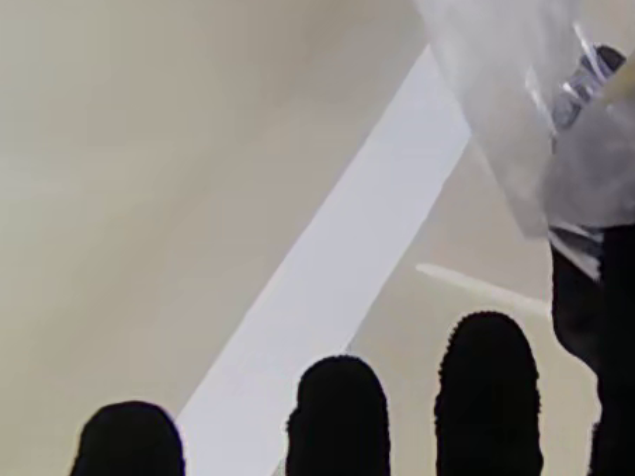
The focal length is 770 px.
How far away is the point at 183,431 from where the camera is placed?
38.5cm

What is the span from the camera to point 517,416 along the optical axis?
13.8 cm

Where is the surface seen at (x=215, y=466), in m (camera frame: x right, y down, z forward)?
(-0.047, 0.111, 0.384)

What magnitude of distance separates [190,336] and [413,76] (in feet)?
0.627

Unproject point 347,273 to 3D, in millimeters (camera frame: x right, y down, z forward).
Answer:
(17, 19, 418)

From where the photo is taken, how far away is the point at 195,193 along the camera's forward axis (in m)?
0.408

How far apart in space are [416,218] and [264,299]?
96 mm

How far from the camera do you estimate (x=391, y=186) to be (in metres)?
0.434

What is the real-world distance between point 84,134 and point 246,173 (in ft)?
0.242

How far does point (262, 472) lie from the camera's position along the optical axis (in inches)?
15.25

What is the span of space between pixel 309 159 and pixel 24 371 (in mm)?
167

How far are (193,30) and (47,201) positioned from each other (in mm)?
111

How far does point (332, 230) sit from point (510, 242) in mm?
110

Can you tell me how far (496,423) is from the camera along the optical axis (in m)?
0.138

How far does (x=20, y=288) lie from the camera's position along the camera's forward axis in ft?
1.251

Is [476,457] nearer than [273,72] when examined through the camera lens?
Yes

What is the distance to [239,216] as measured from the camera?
41.1 cm

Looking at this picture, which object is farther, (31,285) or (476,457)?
(31,285)

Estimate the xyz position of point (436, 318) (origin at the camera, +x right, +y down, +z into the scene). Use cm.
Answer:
(6.7, 4.5, 42.8)

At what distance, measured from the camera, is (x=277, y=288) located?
0.408 meters

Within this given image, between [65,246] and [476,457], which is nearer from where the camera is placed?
[476,457]
